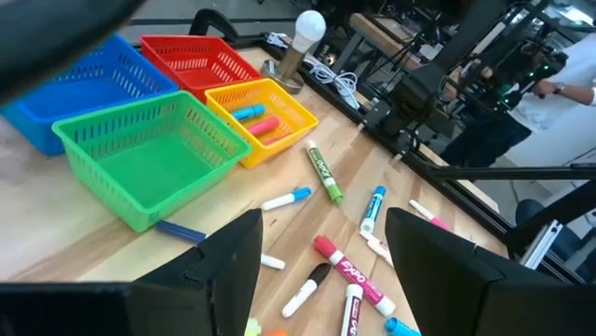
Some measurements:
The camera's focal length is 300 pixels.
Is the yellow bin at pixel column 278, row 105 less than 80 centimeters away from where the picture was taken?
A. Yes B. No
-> A.
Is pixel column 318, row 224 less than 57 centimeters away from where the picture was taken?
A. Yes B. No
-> A.
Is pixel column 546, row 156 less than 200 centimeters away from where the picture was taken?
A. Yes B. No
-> B.
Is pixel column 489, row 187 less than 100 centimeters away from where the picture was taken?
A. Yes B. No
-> B.
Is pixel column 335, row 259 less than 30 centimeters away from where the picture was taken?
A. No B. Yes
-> A.
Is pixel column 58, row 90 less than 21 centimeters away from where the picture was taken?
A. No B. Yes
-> A.
